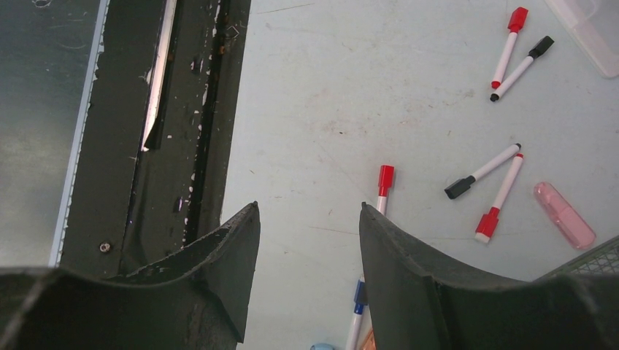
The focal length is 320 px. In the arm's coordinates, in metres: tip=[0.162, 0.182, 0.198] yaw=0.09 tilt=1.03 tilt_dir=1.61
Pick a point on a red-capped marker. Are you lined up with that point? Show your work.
Red-capped marker: at (488, 222)
Spot straight below the gripper: (295, 214)
Offset right in the image ≈ 0.211 m
Offset up in the image ≈ -0.010 m
Image right, in the arm's axes = (cos(yaw), sin(yaw)) = (cos(0.09), sin(0.09)) = (0.996, 0.090)
Image up, in the arm's axes = (-sin(yaw), cos(yaw)) = (-0.090, 0.996)
Move = offset right · image right + offset up · image up = 0.211 · (0.996, 0.090) + (-0.010) · (-0.090, 0.996) = (0.211, 0.009) m
New position = tip + move = (0.162, 0.182) + (0.211, 0.009) = (0.373, 0.191) m
Length of the move = √(0.211² + 0.009²) = 0.211 m
Lined up (within 0.02 m)? 0.211 ≥ 0.02, so no
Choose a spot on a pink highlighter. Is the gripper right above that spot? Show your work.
Pink highlighter: at (574, 229)
Spot straight below the gripper: (295, 214)
Offset right in the image ≈ 0.310 m
Offset up in the image ≈ -0.018 m
Image right, in the arm's axes = (cos(yaw), sin(yaw)) = (cos(0.09), sin(0.09)) = (0.996, 0.090)
Image up, in the arm's axes = (-sin(yaw), cos(yaw)) = (-0.090, 0.996)
Move = offset right · image right + offset up · image up = 0.310 · (0.996, 0.090) + (-0.018) · (-0.090, 0.996) = (0.310, 0.010) m
New position = tip + move = (0.162, 0.182) + (0.310, 0.010) = (0.472, 0.192) m
Length of the move = √(0.310² + 0.010²) = 0.310 m
Lined up (within 0.02 m)? 0.310 ≥ 0.02, so no
